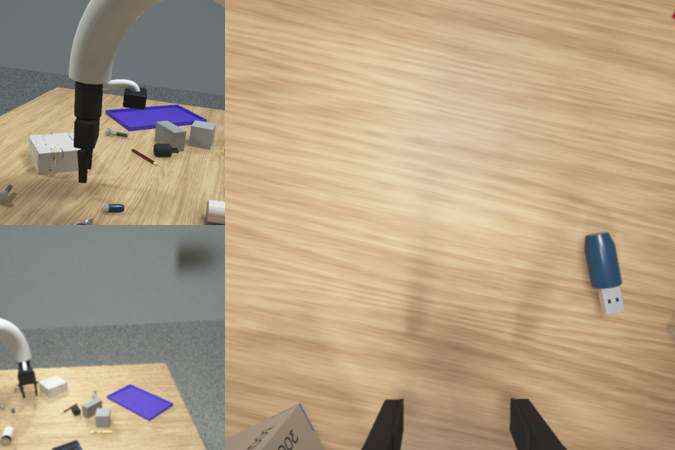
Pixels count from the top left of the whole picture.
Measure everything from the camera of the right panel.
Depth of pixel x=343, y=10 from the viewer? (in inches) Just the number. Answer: 6.1
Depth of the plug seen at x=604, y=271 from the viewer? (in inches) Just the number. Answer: 5.6
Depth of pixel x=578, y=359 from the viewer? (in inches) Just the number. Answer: 6.1
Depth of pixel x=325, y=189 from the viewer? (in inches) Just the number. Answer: 6.1
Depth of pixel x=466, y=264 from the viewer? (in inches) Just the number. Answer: 6.1
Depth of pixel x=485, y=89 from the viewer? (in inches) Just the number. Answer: 6.1
